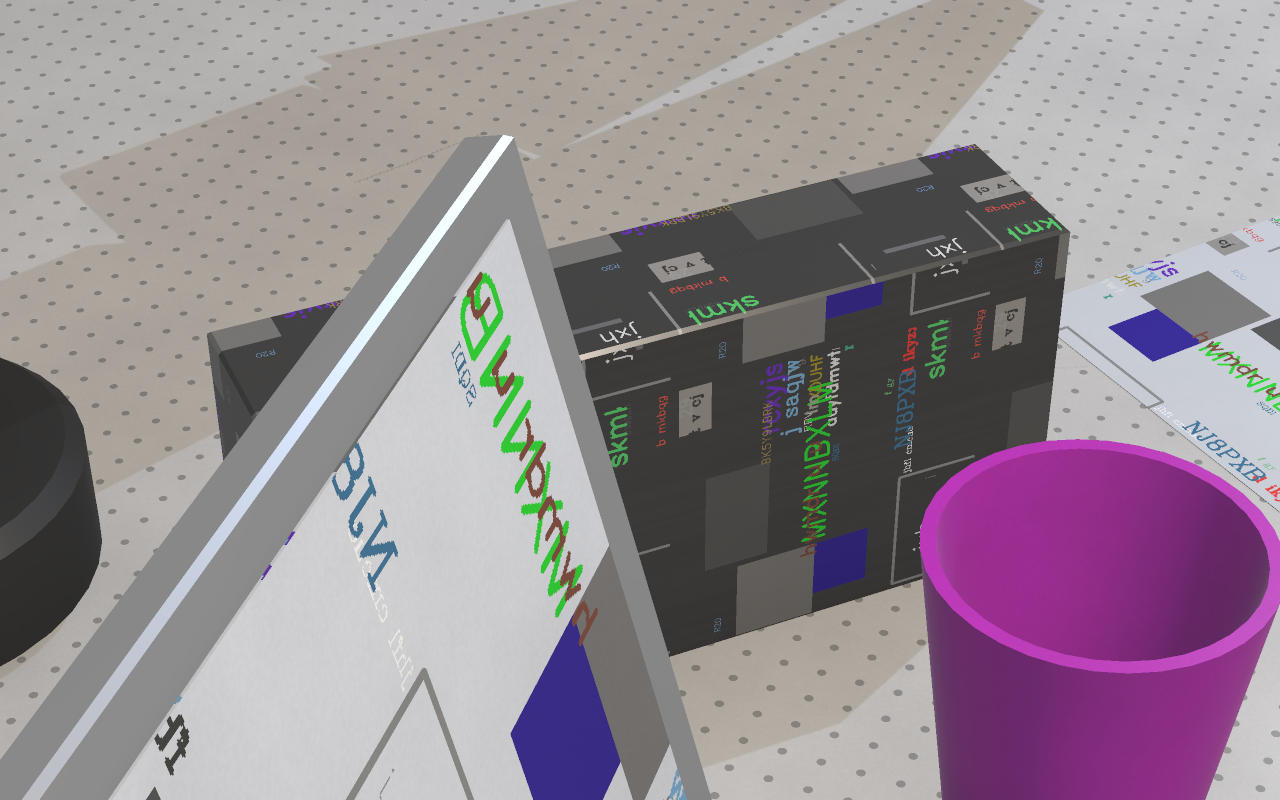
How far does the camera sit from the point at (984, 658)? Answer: The camera is 45 centimeters from the point at (984, 658).
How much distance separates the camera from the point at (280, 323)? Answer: The camera is 51 centimeters from the point at (280, 323).
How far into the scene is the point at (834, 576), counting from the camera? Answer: Approximately 56 centimeters.
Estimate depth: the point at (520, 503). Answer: I'd estimate 35 centimeters.
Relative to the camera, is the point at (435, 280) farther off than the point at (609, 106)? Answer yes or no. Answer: no
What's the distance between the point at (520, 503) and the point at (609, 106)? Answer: Approximately 41 centimeters.
